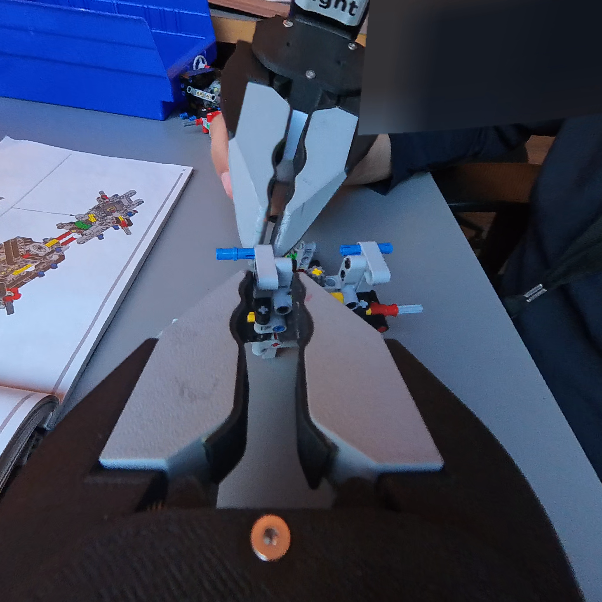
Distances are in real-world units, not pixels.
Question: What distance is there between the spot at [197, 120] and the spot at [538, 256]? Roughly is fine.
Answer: I'd say 38 centimetres.

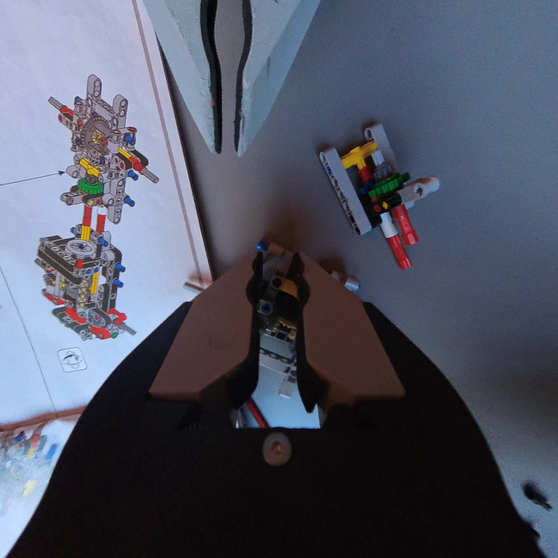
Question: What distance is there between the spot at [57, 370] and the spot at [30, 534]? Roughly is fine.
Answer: I'd say 16 centimetres.

